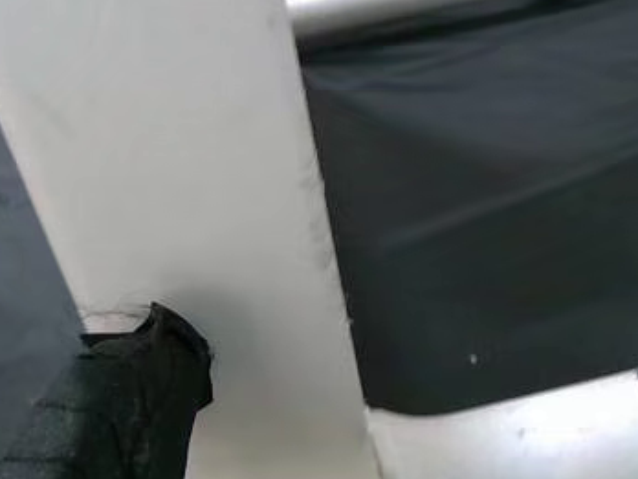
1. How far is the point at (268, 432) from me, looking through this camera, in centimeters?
About 11.9 cm.
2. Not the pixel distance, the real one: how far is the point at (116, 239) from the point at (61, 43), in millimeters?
About 25 mm.
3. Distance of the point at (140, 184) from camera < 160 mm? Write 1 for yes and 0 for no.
1
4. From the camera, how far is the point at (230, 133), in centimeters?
About 9.5 cm.
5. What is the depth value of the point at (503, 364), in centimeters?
About 21.2 cm.
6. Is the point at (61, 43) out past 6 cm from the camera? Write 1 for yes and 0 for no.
1
